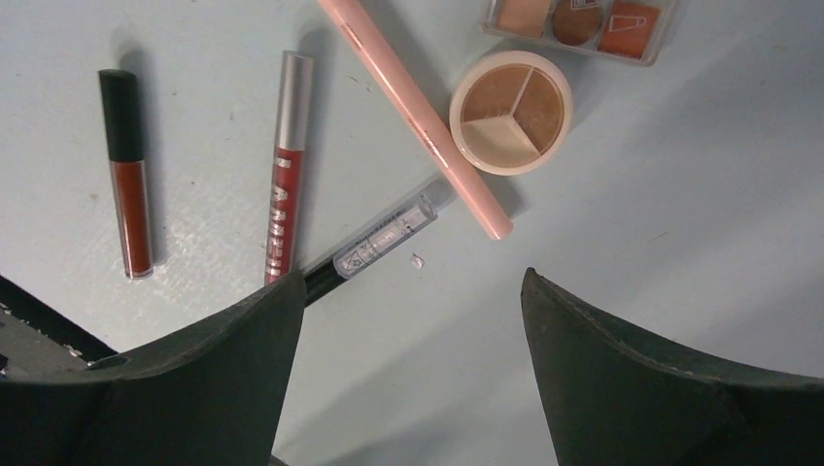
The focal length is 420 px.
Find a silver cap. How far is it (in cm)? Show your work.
Location: (298, 65)
Edge pixels: (290, 150), (299, 54)
Span in pixels = √((299 − 290)² + (150 − 54)²) = 96 px
Actual span ≈ 3.9 cm
Distance = focal length × actual span ÷ span in pixels = 420 × 3.9 ÷ 96 = 17.1 cm
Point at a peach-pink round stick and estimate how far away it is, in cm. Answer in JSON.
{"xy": [393, 80], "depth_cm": 17.0}
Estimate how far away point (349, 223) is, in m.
0.212
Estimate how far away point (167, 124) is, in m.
0.193
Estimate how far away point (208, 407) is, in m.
0.079
